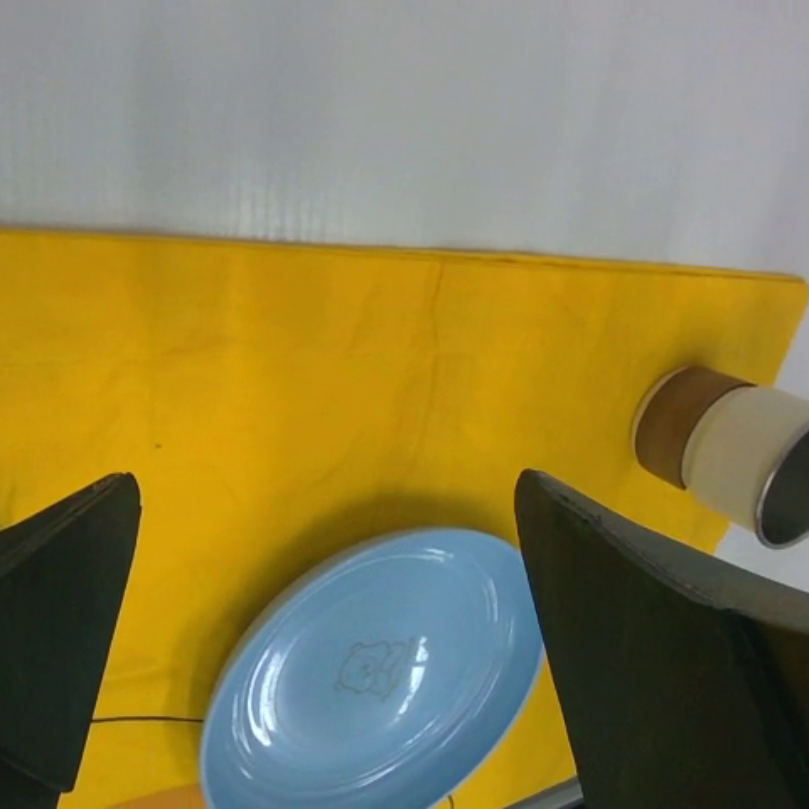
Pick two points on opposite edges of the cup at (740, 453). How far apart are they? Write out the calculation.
True size ≈ 6.7 cm
Edge pixels: (724, 513), (760, 386)
Size in the image = √((760 − 724)² + (513 − 386)²) = 132 px
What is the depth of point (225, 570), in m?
0.289
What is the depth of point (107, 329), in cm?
23.0
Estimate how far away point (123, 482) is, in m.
0.142
